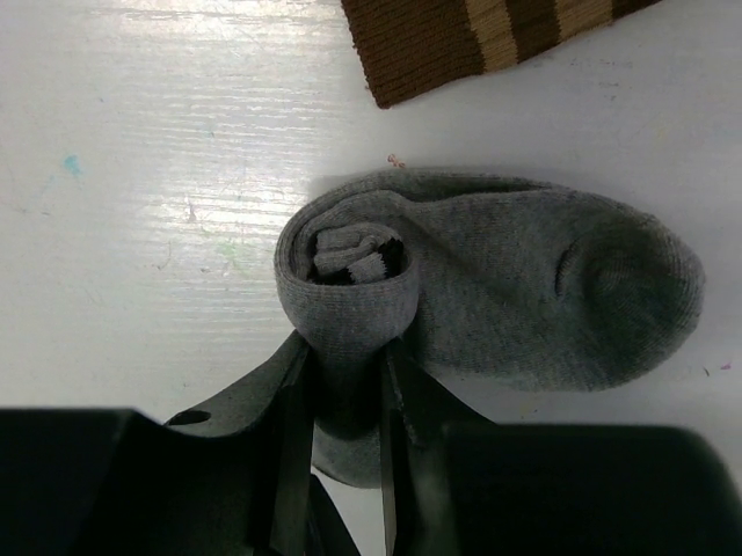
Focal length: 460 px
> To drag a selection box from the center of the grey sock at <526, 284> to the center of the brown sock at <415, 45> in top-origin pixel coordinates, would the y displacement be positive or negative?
negative
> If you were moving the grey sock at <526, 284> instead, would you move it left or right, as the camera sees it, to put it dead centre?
left
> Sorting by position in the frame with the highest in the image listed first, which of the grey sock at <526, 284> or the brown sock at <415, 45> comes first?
the brown sock
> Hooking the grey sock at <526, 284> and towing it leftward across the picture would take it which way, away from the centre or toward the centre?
toward the centre
